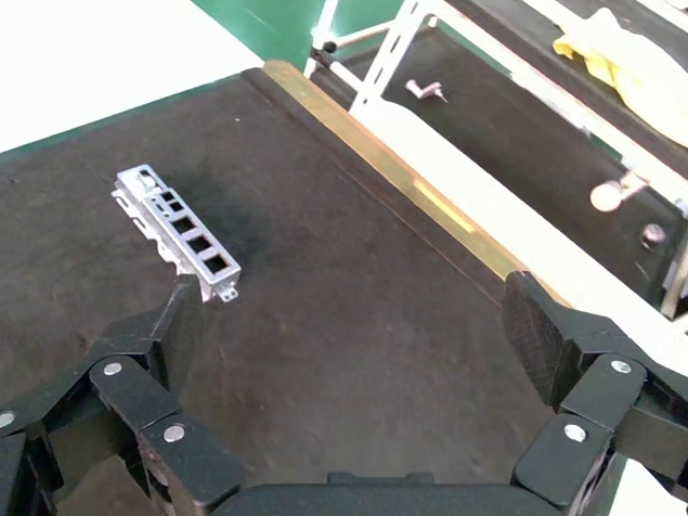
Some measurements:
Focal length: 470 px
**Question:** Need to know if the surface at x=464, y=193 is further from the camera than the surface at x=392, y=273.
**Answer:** yes

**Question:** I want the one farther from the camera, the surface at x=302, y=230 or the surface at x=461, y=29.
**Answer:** the surface at x=461, y=29

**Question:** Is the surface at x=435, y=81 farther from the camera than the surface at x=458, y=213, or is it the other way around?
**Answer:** the surface at x=435, y=81

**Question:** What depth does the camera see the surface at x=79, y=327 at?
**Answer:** ~0.298 m

